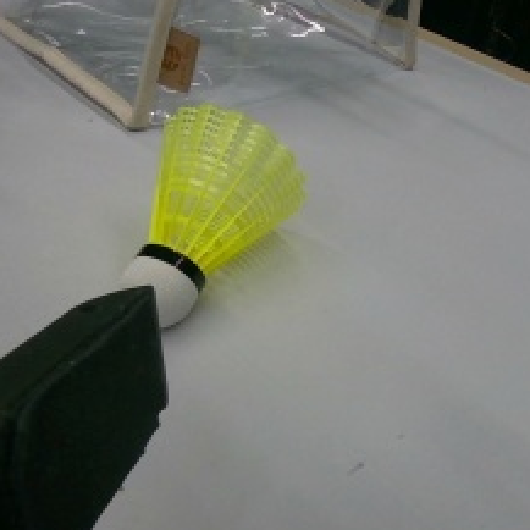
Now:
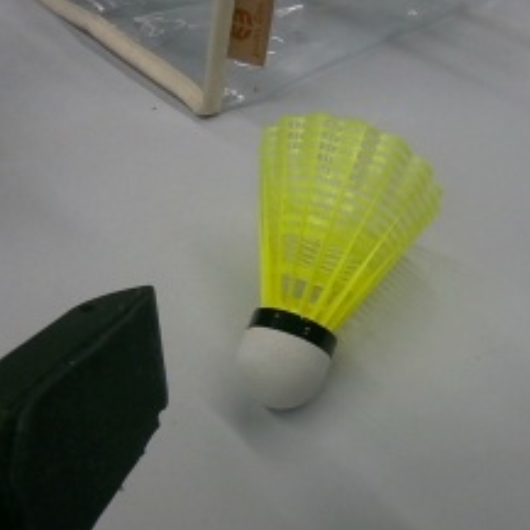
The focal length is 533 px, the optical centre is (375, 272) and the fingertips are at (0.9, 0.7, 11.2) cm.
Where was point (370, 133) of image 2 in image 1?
[244, 121]
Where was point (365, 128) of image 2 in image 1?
[241, 117]
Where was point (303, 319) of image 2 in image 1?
[176, 252]
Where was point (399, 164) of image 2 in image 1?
[266, 148]
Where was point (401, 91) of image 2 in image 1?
[305, 126]
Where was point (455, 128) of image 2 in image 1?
[345, 155]
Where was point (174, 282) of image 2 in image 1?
[83, 240]
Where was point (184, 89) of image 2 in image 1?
[117, 106]
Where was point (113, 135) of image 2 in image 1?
[50, 136]
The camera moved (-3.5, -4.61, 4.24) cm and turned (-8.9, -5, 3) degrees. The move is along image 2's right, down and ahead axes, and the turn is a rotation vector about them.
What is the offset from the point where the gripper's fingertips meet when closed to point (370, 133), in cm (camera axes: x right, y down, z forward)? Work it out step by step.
Same point in image 1: (244, 121)
Lens distortion: small
With the camera's turn undone = (244, 121) rotated by (8.9, 5, -3) degrees = (276, 37)
Parallax in y = 37 - 133 = -96 px
Pixels from centre = 37 - 272 = -235 px
Depth = (focal length * move down - pixels from centre * move ahead) / parallax = (533 * (-4.61) - (-235) * 4.24) / (-96) = (-2457.13 - (-996.4)) / (-96) = -1460.73 / (-96) = 15.2 cm
Right of the camera = (x - centre x) * depth / focal length = (370 - 375) * 15.2 / 533 = -0.1 cm
Down from the camera = (y - centre y) * depth / focal length = (133 - 272) * 15.2 / 533 = -4.0 cm
Offset = (right, down, depth) - fingertips = (-0.1, -4.0, 15.2) - (0.9, 0.7, 11.2) = (-1.0, -4.7, 4.0) cm
Between the fingers? no
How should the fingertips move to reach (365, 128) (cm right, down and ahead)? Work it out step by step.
Same point in image 1: (241, 117)
Lens distortion: small
With the camera's turn undone = (241, 117) rotated by (8.9, 5, -3) degrees = (273, 33)
Parallax in y = 33 - 128 = -95 px
Pixels from centre = 33 - 272 = -239 px
Depth = (focal length * move down - pixels from centre * move ahead) / parallax = (533 * (-4.61) - (-239) * 4.24) / (-95) = (-2457.13 - (-1013.36)) / (-95) = -1443.77 / (-95) = 15.2 cm
Right of the camera = (x - centre x) * depth / focal length = (365 - 375) * 15.2 / 533 = -0.3 cm
Down from the camera = (y - centre y) * depth / focal length = (128 - 272) * 15.2 / 533 = -4.1 cm
Offset = (right, down, depth) - fingertips = (-0.3, -4.1, 15.2) - (0.9, 0.7, 11.2) = (-1.2, -4.8, 4.0) cm
Between the fingers? no
